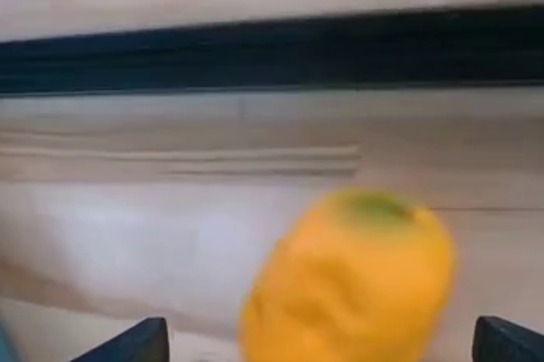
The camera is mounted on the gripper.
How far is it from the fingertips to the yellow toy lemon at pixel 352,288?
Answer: 2.3 cm
